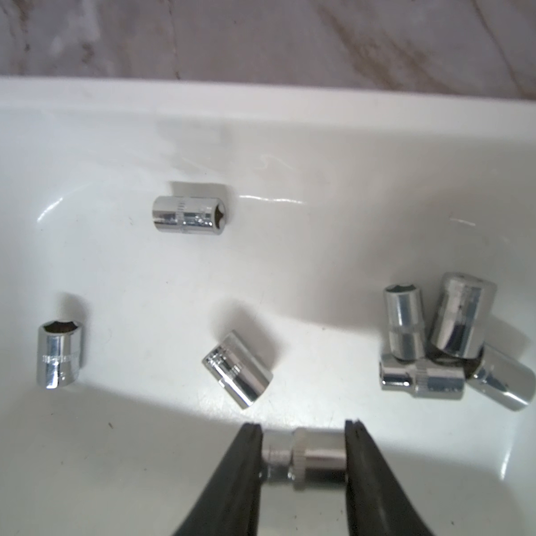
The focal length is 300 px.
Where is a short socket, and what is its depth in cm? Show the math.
Pixel: (58, 347)
Edge pixels: (58, 387), (60, 320)
Span in the image = √((60 - 58)² + (387 - 320)²) = 67 px
Actual span ≈ 2.9 cm
Distance from the camera = focal length · actual span / span in the image = 300 · 2.9 / 67 = 13.0 cm
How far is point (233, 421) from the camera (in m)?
0.141
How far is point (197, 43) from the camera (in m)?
0.120
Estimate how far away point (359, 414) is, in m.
0.132
